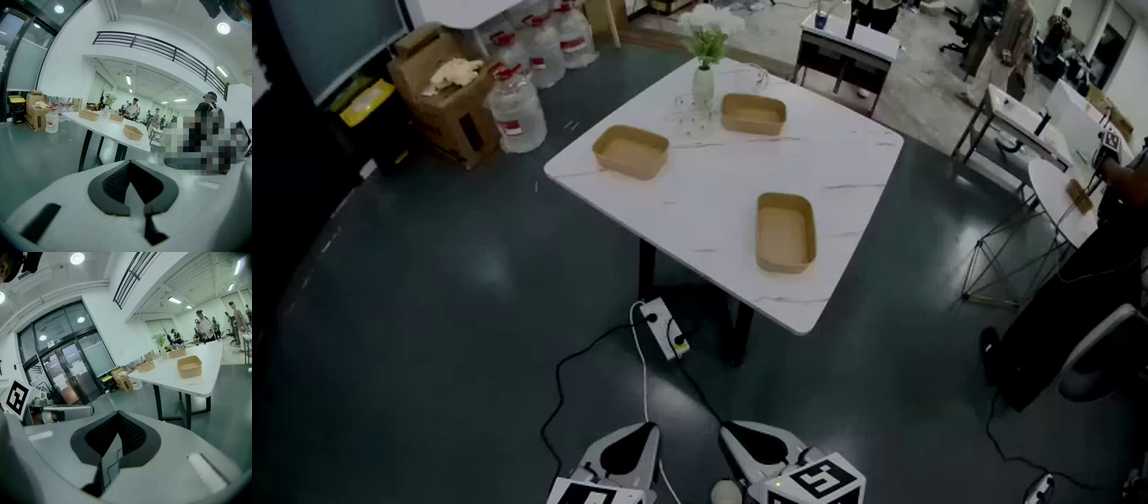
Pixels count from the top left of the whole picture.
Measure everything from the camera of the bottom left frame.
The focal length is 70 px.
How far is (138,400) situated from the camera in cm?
164.1

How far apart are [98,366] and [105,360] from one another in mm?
353

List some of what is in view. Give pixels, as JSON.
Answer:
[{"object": "containers", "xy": [190, 366]}]

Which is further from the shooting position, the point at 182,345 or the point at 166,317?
the point at 166,317

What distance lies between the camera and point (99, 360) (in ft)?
9.336

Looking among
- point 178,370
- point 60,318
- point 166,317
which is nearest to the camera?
point 178,370

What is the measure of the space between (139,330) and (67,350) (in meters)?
3.266

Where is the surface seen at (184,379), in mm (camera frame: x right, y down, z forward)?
(257, 7, 283)

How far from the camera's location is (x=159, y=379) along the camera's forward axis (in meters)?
0.402

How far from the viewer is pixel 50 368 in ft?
6.575

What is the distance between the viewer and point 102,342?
2835 millimetres

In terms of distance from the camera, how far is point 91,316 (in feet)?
7.623

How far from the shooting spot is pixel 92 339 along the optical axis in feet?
8.730

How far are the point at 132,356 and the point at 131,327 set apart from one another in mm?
1392

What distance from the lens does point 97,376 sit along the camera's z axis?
2.857m

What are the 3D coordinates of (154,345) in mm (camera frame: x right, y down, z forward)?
(1524, -1663, 3590)

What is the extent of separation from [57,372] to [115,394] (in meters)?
2.338

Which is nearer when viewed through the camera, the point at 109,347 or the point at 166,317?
the point at 109,347
